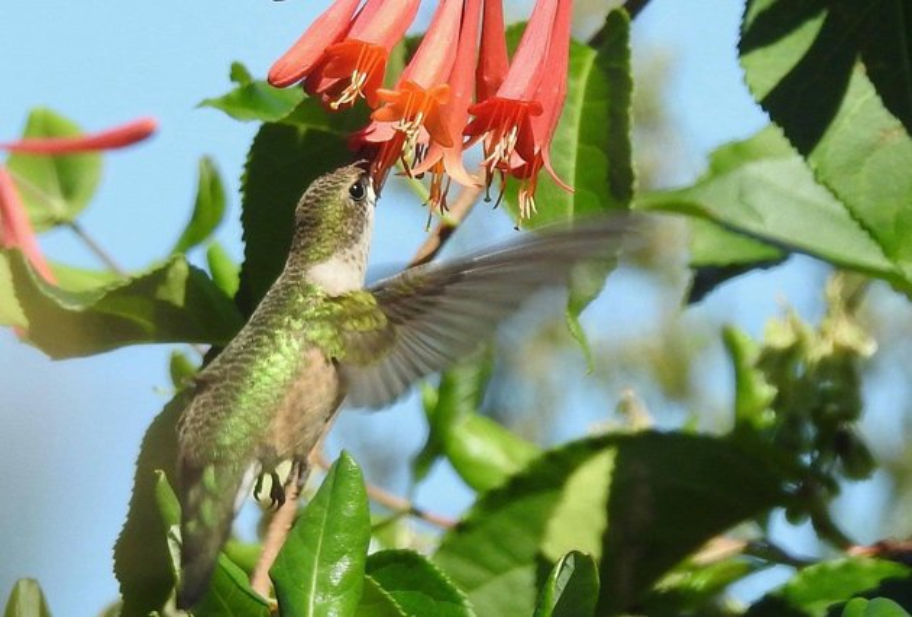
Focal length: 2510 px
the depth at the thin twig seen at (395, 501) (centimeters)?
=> 43.9
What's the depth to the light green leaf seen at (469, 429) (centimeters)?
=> 43.6
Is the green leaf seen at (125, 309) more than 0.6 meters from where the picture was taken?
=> no
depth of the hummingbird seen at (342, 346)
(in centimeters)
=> 38.5
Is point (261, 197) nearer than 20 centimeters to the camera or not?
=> no
